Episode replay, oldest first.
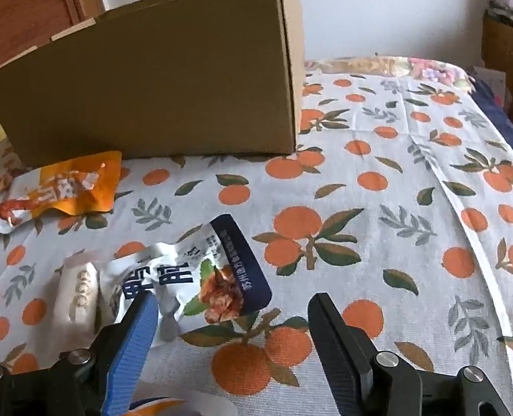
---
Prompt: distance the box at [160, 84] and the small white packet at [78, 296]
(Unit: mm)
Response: Best guess: 149mm.

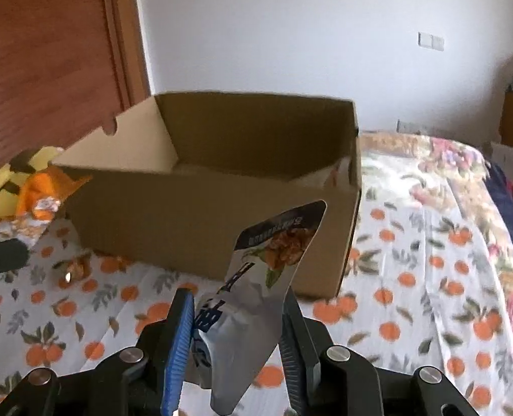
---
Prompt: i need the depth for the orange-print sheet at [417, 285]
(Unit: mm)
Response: Around 284mm.

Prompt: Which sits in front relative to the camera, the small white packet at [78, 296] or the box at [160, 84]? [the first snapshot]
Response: The small white packet, by the look of it.

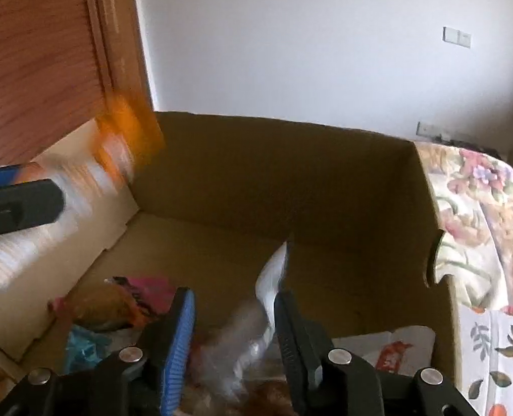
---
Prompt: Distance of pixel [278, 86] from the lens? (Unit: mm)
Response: Its depth is about 1801mm.

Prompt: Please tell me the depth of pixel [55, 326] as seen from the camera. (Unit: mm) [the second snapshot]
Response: About 247mm from the camera.

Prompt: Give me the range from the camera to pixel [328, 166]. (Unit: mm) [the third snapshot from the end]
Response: Maybe 214mm.

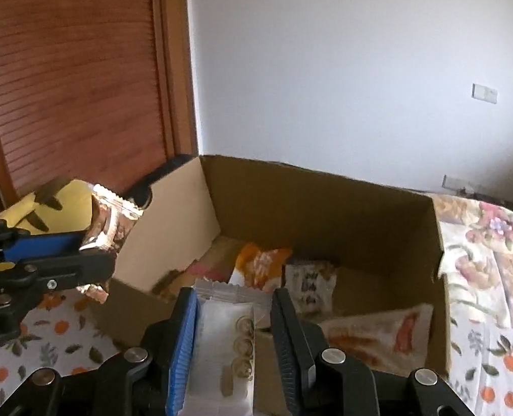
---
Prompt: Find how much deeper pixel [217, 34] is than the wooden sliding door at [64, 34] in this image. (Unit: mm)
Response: It's 1240mm farther away.

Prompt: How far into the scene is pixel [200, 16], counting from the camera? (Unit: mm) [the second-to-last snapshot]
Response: 1637mm from the camera.

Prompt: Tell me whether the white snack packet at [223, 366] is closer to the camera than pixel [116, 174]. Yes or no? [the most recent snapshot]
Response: Yes.

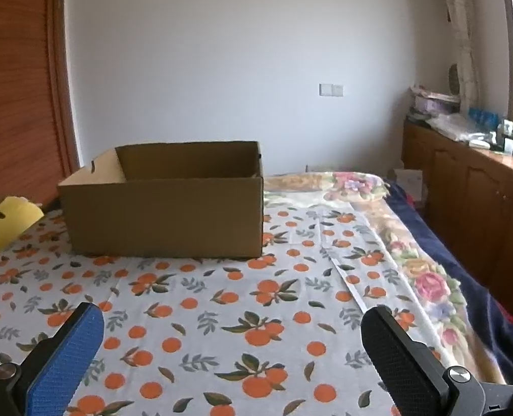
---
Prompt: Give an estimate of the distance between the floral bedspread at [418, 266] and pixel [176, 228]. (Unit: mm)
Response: My estimate is 741mm.

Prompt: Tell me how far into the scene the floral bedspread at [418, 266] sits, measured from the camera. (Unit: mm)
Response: 834mm from the camera.

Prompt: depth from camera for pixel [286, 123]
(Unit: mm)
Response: Around 2157mm.

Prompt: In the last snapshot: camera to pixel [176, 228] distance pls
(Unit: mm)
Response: I'd say 423mm.

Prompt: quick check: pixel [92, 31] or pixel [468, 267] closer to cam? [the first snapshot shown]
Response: It looks like pixel [468, 267] is nearer.

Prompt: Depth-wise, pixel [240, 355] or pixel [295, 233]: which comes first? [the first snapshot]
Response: Pixel [240, 355] is closest.

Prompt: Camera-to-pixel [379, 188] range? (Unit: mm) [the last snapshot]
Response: 1378mm from the camera.

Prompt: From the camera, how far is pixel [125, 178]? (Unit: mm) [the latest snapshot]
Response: Looks like 623mm.

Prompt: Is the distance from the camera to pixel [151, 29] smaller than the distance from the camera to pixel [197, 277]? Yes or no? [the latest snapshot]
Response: No.

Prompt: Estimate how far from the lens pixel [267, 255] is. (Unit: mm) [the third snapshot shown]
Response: Estimated at 294mm.

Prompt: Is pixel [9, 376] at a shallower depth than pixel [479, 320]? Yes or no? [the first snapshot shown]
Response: Yes.

